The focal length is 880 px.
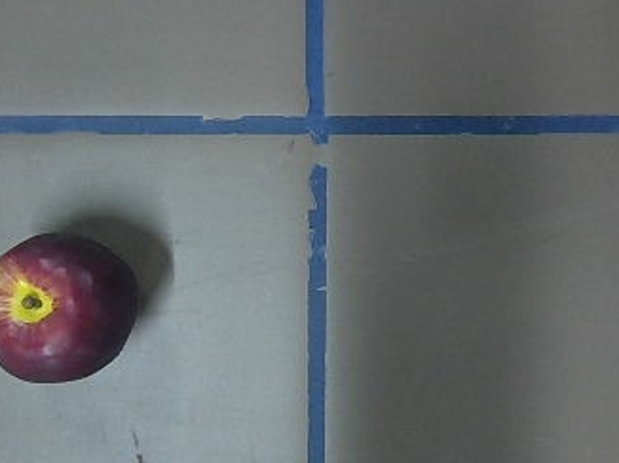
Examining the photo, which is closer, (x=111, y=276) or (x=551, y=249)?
(x=111, y=276)

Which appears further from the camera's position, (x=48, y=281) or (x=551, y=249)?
(x=551, y=249)

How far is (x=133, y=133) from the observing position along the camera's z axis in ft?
1.596

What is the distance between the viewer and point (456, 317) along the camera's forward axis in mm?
496

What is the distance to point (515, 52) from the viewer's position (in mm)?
480

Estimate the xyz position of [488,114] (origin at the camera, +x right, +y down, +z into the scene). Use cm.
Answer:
(9.8, -6.3, 48.4)

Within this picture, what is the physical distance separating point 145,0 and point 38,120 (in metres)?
0.088

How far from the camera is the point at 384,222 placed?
0.491m

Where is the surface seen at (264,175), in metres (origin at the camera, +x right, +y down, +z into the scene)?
(-0.025, -0.031, 0.488)

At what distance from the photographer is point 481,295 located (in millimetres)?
495

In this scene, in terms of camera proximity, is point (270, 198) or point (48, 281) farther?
point (270, 198)

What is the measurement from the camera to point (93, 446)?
50.7 cm

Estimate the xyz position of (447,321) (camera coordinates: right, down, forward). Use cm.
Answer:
(7.8, 5.1, 49.7)

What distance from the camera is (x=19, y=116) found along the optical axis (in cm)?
48.6

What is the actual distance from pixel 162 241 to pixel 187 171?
42mm

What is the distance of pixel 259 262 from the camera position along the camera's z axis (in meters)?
0.494

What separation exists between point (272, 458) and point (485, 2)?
280 mm

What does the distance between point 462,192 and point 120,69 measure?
199mm

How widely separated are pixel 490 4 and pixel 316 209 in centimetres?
14.4

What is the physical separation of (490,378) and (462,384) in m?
0.016

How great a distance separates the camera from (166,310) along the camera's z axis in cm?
49.8
